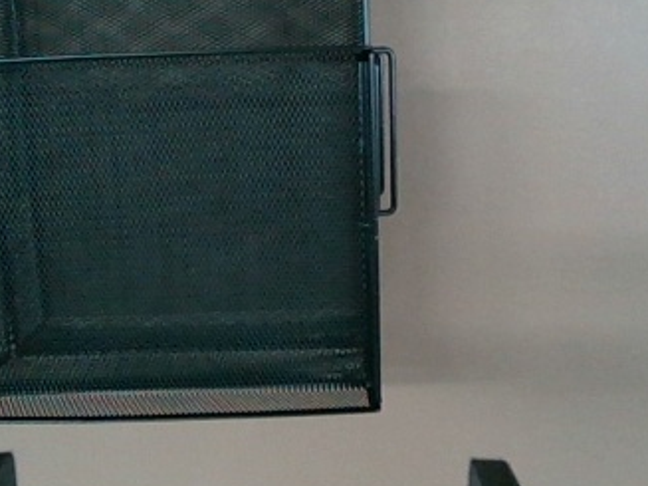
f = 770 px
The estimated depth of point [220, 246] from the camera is 55.5 cm.
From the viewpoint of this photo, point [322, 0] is 52.2 cm away.
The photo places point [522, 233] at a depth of 56.2 cm.
